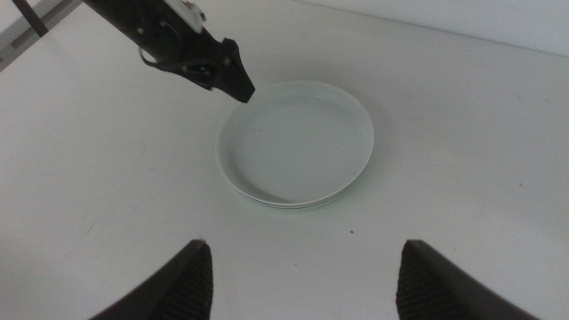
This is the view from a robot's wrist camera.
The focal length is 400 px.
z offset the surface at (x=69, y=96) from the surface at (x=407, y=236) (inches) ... 8.4
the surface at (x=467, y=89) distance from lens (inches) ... 19.7
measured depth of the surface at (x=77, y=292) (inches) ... 16.9
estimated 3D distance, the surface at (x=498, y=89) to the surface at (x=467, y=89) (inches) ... 1.4
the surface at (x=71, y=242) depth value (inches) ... 18.4
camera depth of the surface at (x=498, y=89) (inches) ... 19.4
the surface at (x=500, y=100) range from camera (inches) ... 19.0
